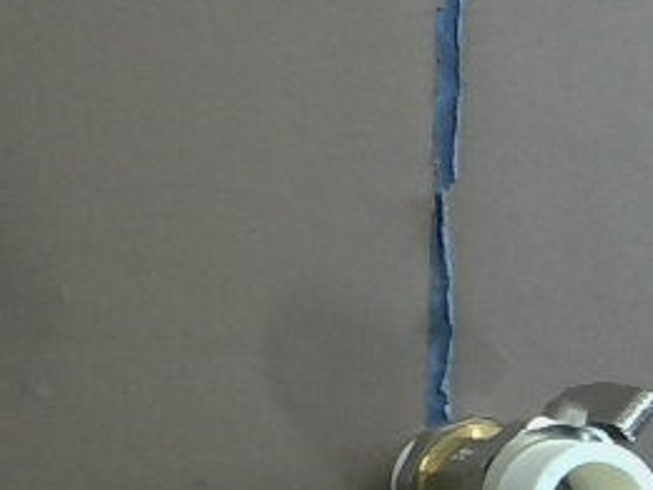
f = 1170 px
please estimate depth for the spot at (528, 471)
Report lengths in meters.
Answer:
The camera is 0.252 m from the spot at (528, 471).
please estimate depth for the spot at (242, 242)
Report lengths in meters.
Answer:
The camera is 0.340 m from the spot at (242, 242).
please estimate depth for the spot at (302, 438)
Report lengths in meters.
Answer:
The camera is 0.337 m from the spot at (302, 438).
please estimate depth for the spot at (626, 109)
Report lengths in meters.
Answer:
The camera is 0.375 m from the spot at (626, 109).
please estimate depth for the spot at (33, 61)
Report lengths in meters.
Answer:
The camera is 0.333 m from the spot at (33, 61).
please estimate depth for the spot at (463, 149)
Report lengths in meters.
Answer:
The camera is 0.360 m from the spot at (463, 149).
